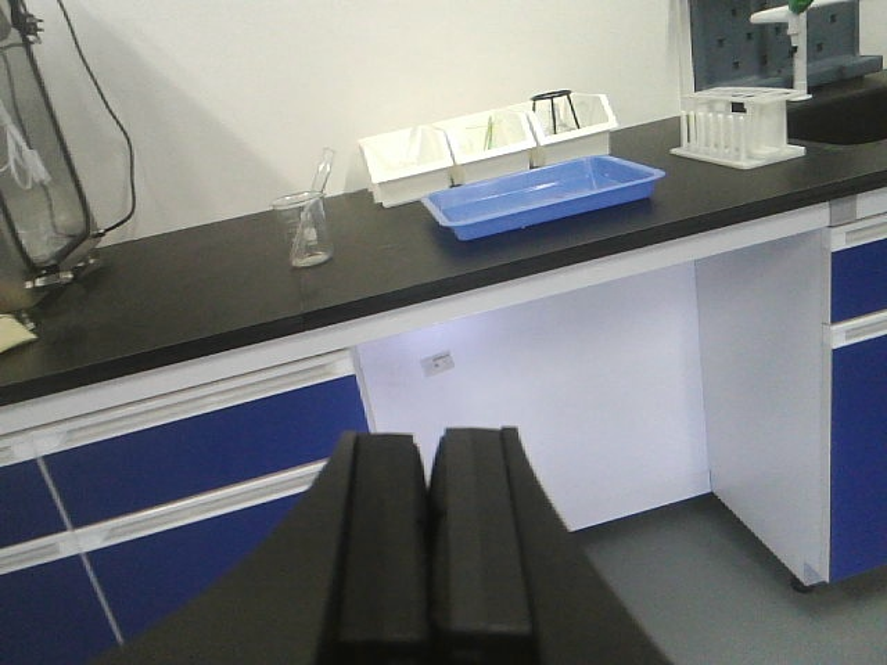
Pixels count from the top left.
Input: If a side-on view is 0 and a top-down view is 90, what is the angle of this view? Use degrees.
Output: 24
